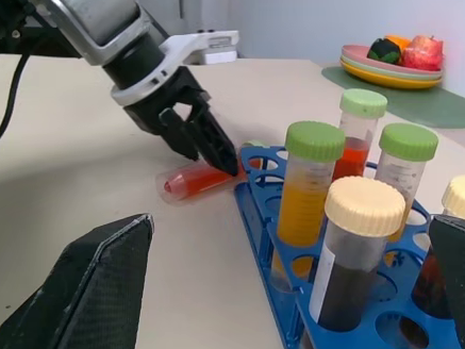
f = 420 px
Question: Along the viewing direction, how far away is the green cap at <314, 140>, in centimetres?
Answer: 23.7 cm

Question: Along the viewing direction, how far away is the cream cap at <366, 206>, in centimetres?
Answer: 17.9 cm

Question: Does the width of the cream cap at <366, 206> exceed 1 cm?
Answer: yes

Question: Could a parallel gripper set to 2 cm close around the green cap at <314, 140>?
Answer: no

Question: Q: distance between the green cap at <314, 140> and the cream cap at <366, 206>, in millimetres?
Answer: 70 mm

